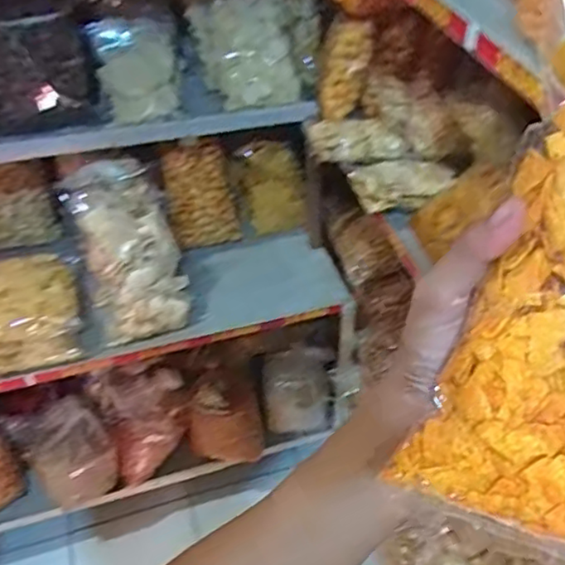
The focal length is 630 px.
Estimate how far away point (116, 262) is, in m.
1.139
